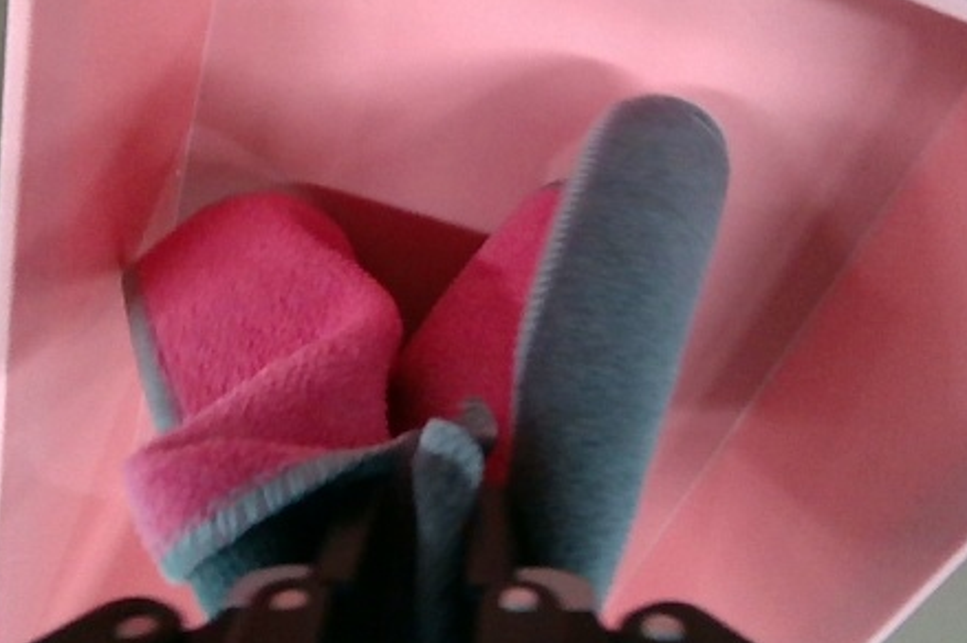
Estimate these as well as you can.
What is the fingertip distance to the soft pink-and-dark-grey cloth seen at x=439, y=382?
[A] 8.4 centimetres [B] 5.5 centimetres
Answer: [B] 5.5 centimetres
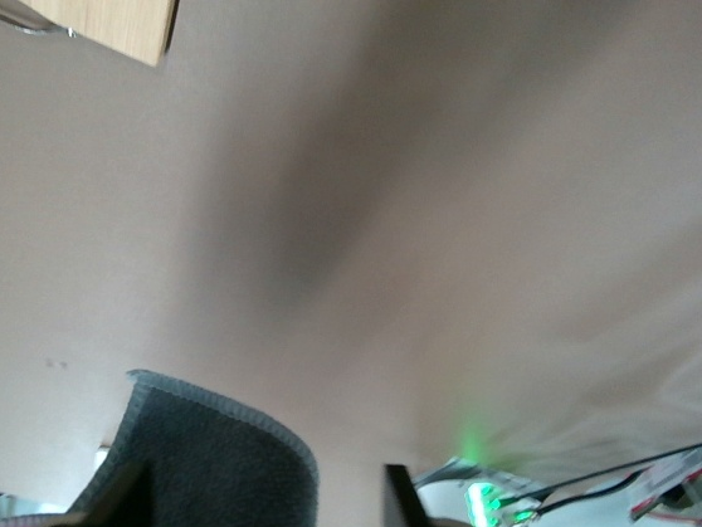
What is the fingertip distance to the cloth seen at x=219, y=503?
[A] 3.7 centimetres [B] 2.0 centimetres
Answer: [B] 2.0 centimetres
